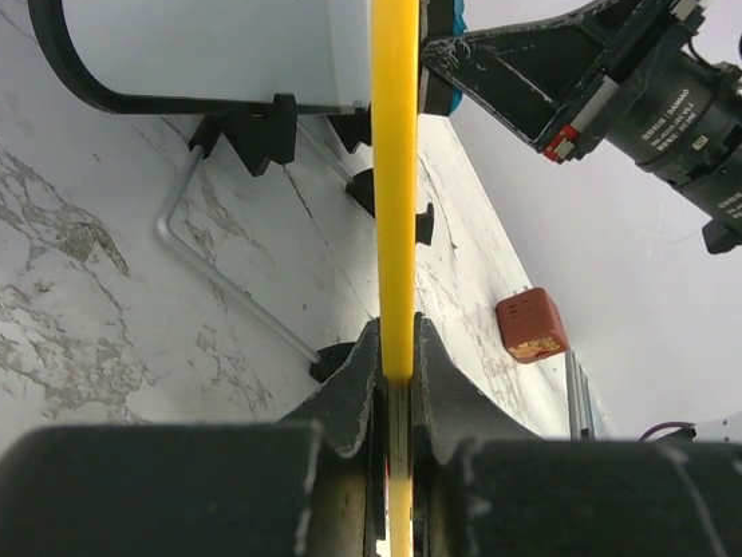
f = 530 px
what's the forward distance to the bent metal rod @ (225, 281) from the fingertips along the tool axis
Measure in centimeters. approx. 5.3 cm
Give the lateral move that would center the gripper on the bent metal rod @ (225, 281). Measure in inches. left: 2.9 in
